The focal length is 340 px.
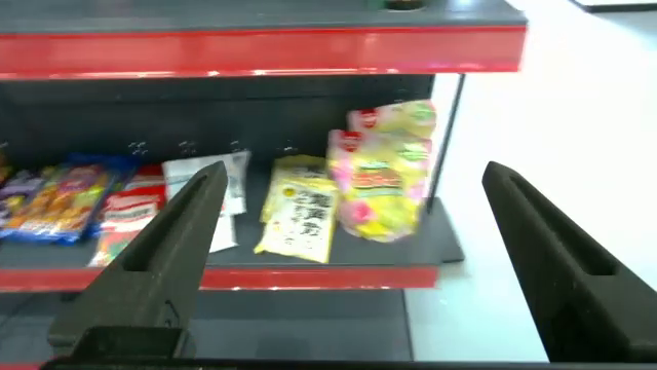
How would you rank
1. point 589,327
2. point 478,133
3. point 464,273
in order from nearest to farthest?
1. point 589,327
2. point 464,273
3. point 478,133

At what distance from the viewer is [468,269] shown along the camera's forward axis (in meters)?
1.21

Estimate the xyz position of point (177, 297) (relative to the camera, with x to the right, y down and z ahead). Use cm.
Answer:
(-3.9, 2.8, 8.5)

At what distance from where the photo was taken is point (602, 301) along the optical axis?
0.230 feet

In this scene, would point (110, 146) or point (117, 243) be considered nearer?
point (117, 243)

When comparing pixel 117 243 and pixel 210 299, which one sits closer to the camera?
pixel 117 243

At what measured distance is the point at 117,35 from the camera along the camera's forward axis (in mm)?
306

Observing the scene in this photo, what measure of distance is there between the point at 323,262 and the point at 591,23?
3326 millimetres

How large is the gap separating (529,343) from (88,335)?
4.167ft

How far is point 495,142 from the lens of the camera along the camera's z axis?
5.693ft

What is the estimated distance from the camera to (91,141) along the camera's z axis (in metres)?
0.78

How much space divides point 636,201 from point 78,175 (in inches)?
80.77

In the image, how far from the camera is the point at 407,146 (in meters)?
0.55

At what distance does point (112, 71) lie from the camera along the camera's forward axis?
0.32 m

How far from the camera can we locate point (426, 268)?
0.61 meters

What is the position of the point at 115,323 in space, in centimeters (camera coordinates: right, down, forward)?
(-4.2, 2.7, 6.6)

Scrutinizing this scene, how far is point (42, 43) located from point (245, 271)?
433mm

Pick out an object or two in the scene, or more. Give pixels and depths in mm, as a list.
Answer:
- yellow packet (298, 210): 672 mm
- green-and-pink bag (385, 169): 565 mm
